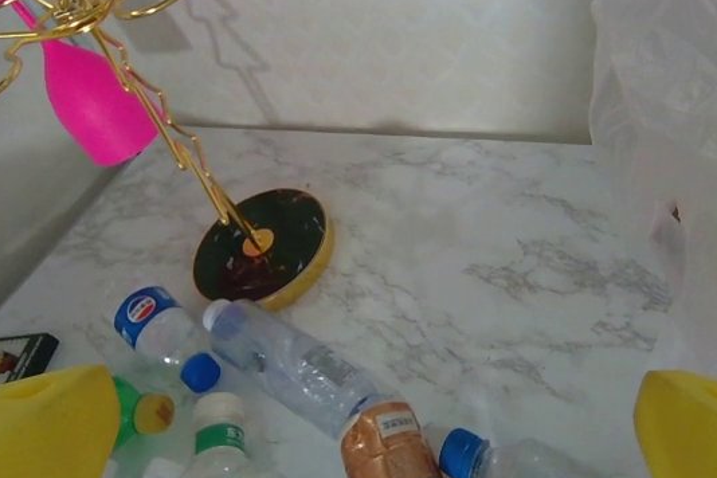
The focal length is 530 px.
Prompt: Coming at the blue-capped bottle @ (151, 321) from the side opposite the gripper: is that from the right or left in the image?
Options: left | right
Response: left

Prompt: If this photo were rotated 90 degrees counterclockwise, would the blue-capped bottle @ (151, 321) end up nearer the bottom or top?
Options: top | bottom
Response: bottom

